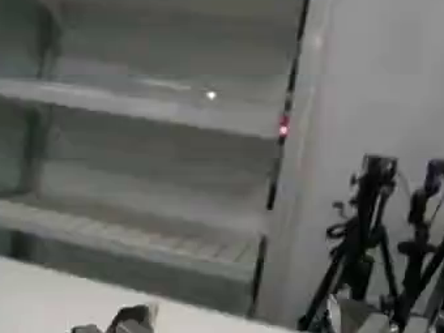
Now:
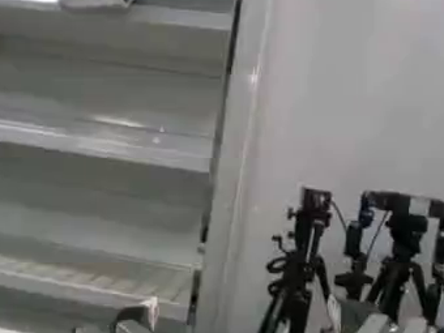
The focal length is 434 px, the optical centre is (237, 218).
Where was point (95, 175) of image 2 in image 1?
[159, 140]
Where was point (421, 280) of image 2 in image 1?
out of view
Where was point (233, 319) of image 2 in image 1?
[290, 284]
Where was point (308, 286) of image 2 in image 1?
[369, 253]
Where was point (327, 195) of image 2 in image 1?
[394, 162]
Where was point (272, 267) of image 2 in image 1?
[332, 233]
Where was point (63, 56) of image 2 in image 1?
[128, 22]
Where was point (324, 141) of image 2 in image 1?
[388, 106]
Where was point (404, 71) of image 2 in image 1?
out of view
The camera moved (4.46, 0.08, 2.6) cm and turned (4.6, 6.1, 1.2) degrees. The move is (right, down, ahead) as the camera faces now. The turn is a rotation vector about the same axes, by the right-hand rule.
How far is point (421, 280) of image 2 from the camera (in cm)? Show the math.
In image 1: out of view, so can't triangulate
Depth ≈ 117.4 cm
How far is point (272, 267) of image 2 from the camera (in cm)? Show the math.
In image 1: (332, 233)
Lens distortion: small
Corrected for the turn = (332, 233) rotated by (-4.6, -6.1, -1.2) degrees = (286, 266)
Disparity in x = 286 − 272 = 14 px
Pixels from centre = 286 − 237 = 49 px
Depth = (focal length × move right − pixels from centre × move ahead) / disparity = (434 × 4.46 − 49 × 2.6) / 14 = (1935.64 − 127.4) / 14 = 1808.24 / 14 = 129.2 cm
